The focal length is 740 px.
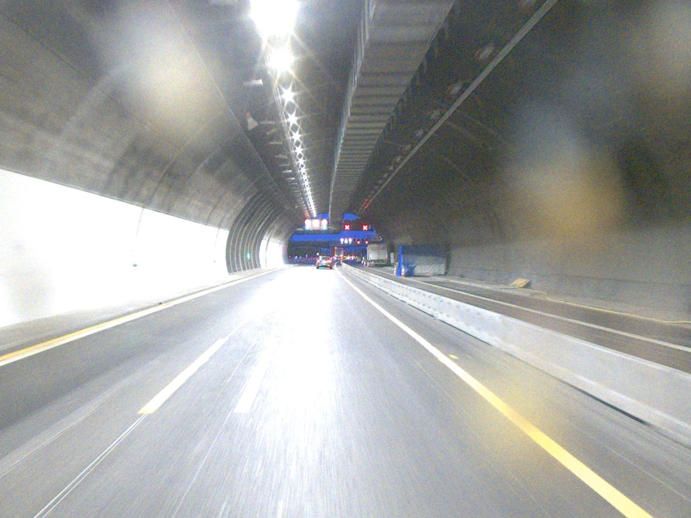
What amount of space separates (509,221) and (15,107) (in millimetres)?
30027

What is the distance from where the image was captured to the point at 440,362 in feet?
35.0

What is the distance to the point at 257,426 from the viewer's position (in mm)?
6708

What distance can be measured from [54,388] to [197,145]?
788 inches

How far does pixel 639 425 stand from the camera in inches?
269

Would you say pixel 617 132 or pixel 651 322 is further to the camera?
pixel 617 132

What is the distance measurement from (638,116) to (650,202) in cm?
338

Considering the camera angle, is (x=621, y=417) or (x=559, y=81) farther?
(x=559, y=81)

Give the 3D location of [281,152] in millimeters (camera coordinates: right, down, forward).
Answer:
(-3642, -5785, 42185)

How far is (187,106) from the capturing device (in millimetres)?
22630

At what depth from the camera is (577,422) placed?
6.98 meters

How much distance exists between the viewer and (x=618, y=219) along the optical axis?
25.7 m

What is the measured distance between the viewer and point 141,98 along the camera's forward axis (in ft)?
61.9

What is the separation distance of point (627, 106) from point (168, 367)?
1579 cm

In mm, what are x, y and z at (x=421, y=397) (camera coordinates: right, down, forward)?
(818, 1435, 8061)

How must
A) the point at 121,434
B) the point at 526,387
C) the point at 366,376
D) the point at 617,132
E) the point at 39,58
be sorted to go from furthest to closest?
1. the point at 617,132
2. the point at 39,58
3. the point at 366,376
4. the point at 526,387
5. the point at 121,434

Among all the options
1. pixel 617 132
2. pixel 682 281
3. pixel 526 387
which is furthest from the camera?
pixel 617 132

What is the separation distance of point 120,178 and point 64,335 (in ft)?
30.1

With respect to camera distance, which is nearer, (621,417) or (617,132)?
(621,417)

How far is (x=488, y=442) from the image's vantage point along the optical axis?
20.8ft

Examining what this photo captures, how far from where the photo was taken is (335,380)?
912cm

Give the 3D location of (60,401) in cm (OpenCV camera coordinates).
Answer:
(-300, 143, 773)

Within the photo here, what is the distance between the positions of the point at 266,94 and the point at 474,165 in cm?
1470
